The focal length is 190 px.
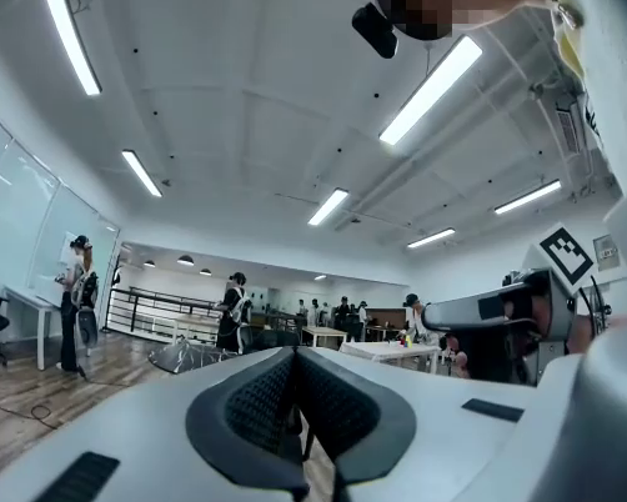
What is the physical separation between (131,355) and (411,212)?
23.391 ft

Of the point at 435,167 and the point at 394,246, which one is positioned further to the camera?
the point at 394,246

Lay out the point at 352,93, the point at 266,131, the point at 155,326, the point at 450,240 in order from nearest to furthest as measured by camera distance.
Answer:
the point at 352,93 → the point at 266,131 → the point at 155,326 → the point at 450,240

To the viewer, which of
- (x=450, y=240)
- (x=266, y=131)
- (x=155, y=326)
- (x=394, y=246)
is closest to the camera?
(x=266, y=131)

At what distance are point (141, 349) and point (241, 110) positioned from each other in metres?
5.063

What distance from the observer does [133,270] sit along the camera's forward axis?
484.9cm

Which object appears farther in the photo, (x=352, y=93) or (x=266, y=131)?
(x=266, y=131)

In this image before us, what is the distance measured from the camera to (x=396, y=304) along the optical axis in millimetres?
7452

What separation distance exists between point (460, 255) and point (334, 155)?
4.967m

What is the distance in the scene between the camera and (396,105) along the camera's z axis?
2.361m

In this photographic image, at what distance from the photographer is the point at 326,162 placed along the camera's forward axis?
3.741 meters

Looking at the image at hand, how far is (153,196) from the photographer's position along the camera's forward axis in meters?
4.192

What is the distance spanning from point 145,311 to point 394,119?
672.2 centimetres

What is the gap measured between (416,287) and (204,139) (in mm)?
7952

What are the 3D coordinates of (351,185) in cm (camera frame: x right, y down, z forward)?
(90.3, -153.0, 429.8)

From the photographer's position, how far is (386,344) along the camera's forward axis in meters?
3.107

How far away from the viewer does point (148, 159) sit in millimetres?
3150

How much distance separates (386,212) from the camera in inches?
198.57

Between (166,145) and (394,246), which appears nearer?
(166,145)

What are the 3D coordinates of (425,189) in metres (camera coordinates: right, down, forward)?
(2.533, -1.390, 3.909)

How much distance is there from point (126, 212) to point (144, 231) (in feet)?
2.540

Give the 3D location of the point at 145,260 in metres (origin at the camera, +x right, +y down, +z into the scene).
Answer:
(-5.907, 0.298, 5.170)

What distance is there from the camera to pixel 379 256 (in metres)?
6.674
